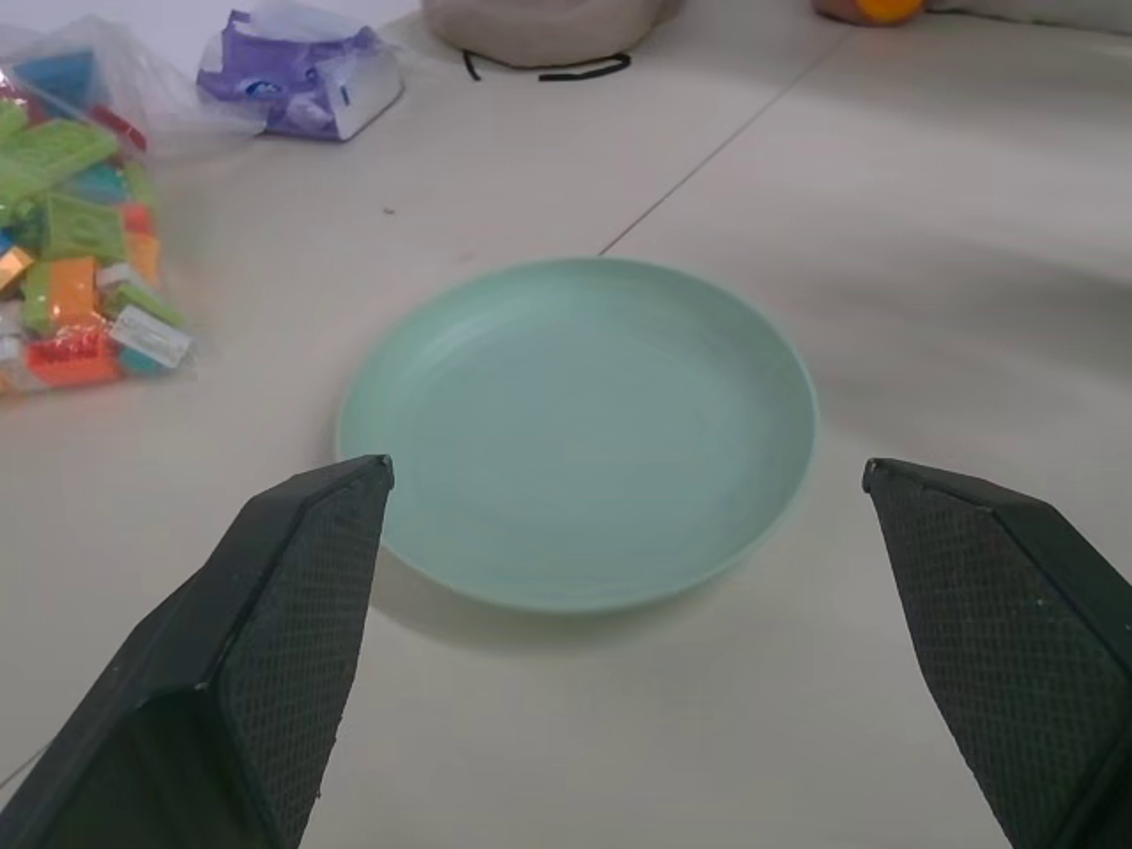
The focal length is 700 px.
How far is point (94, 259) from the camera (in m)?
0.344
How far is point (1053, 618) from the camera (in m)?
0.065
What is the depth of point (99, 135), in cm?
37.6
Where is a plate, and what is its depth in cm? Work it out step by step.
Pixel: (582, 427)
Opposite edges: (336, 436), (816, 436)
Apparent size = 816 - 336 = 480 px
Physical size: about 19.2 cm
Depth = focal length * physical size / apparent size = 700 * 19.2 / 480 = 28.0 cm
